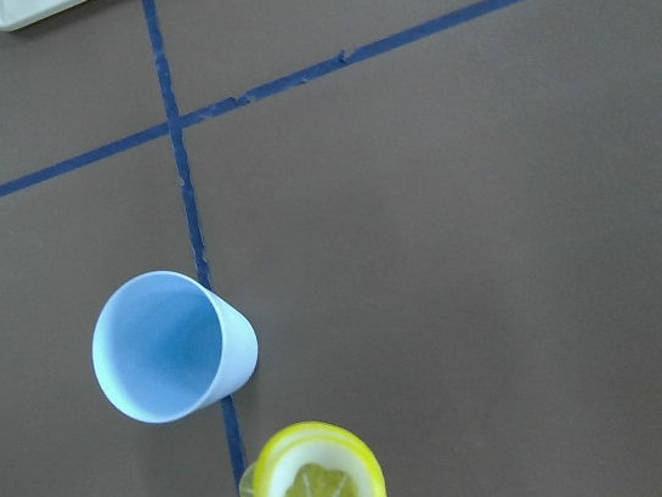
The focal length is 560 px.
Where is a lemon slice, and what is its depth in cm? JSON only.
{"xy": [320, 495], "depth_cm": 14.0}
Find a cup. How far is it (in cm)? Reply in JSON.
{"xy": [156, 373], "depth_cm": 34.1}
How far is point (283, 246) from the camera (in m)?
0.368
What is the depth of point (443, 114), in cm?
35.3
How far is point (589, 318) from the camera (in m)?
0.309
